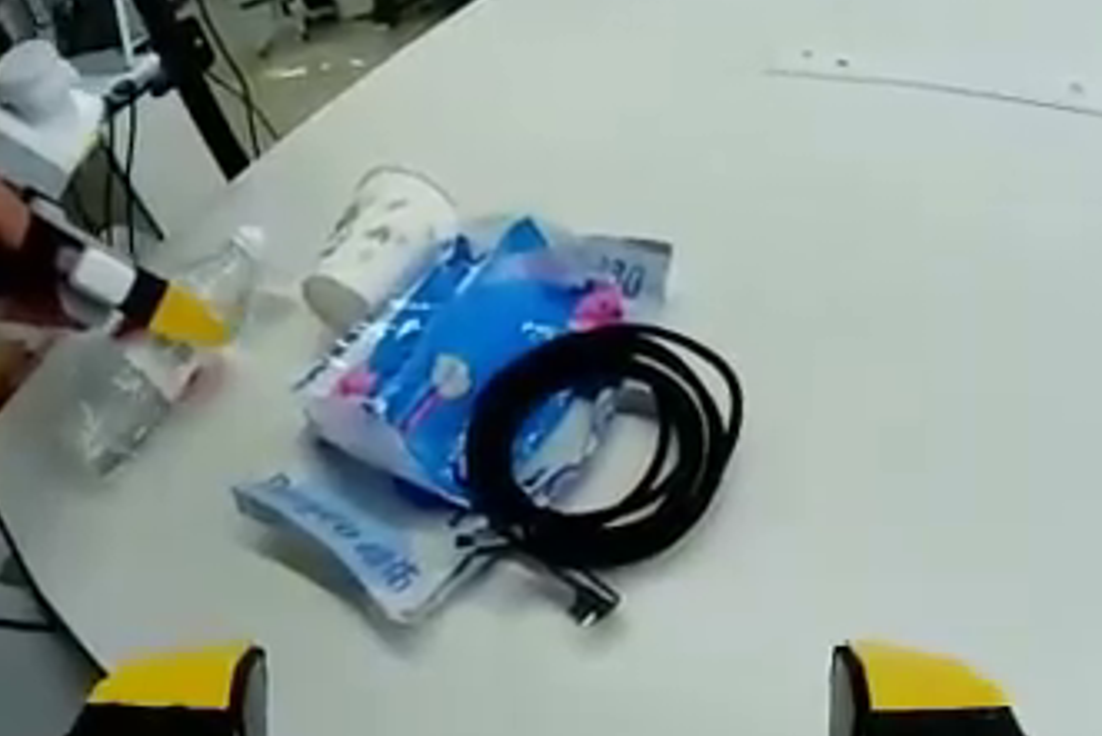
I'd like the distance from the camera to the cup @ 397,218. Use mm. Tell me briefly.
The cup @ 397,218 appears at a camera distance of 368 mm.

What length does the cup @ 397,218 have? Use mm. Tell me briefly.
The longest visible dimension of the cup @ 397,218 is 94 mm.

